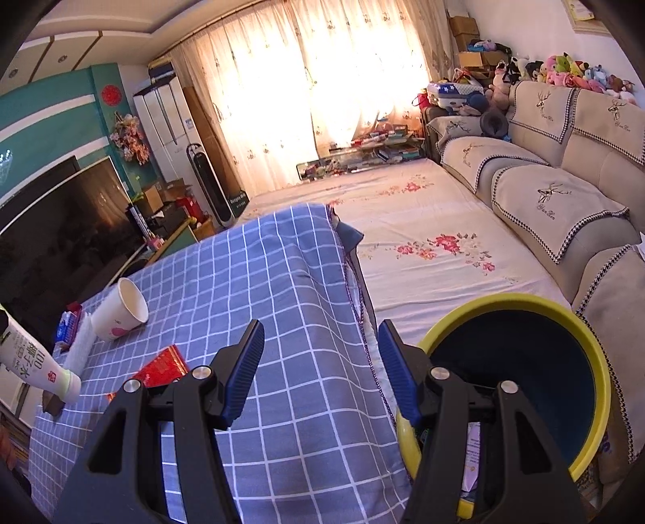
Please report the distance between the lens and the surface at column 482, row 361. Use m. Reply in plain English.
The camera sees the surface at column 482, row 361 at a depth of 0.24 metres.

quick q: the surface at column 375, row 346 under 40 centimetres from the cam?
Yes.

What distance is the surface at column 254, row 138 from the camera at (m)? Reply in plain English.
Relative to the camera, the surface at column 254, row 138 sits at a depth of 2.38 metres.

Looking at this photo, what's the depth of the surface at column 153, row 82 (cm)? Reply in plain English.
The surface at column 153, row 82 appears at a camera distance of 151 centimetres.

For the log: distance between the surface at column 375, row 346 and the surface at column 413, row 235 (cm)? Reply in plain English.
The surface at column 375, row 346 and the surface at column 413, row 235 are 100 centimetres apart.

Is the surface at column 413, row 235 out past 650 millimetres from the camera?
Yes.

